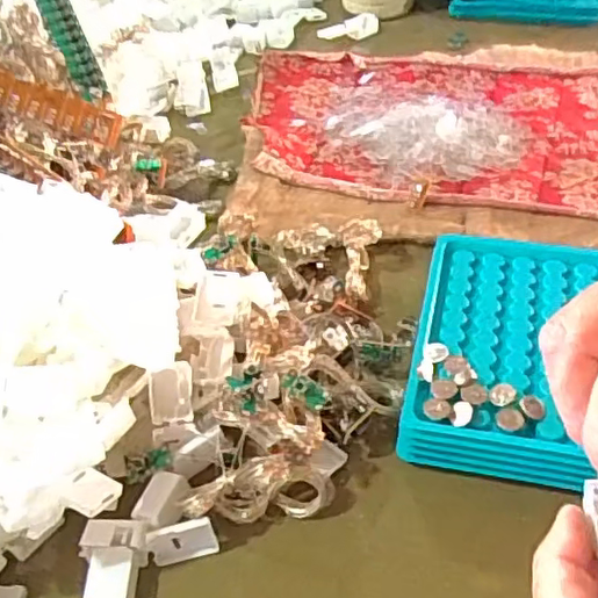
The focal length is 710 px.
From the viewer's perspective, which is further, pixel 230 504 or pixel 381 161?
pixel 381 161

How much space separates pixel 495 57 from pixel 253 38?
0.21 meters

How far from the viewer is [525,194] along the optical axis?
437mm

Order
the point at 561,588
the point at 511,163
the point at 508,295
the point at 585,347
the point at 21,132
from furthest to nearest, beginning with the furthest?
the point at 511,163 → the point at 21,132 → the point at 508,295 → the point at 585,347 → the point at 561,588

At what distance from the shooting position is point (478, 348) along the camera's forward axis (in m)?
0.33

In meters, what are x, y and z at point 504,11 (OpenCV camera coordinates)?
(0.180, -0.252, 0.621)

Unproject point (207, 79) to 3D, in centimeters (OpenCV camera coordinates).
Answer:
(-7.5, -17.9, 58.5)

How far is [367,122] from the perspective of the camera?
0.51 meters

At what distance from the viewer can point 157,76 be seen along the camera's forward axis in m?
0.57

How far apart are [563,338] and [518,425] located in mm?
64

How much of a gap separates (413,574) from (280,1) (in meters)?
0.55

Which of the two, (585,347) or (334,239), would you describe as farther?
(334,239)

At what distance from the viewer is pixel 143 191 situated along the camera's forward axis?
46.1 cm

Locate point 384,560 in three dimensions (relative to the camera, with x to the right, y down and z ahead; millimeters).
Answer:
(36, 109, 291)

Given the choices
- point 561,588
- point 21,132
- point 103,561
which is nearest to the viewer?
point 561,588

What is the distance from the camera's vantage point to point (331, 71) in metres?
0.56

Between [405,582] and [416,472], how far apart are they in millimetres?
50

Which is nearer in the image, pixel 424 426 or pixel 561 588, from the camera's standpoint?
pixel 561 588

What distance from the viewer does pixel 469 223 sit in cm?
42.3

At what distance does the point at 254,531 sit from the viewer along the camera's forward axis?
0.999ft

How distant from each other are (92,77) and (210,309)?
206mm

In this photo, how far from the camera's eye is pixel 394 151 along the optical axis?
480 mm

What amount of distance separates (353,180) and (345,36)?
0.21 m
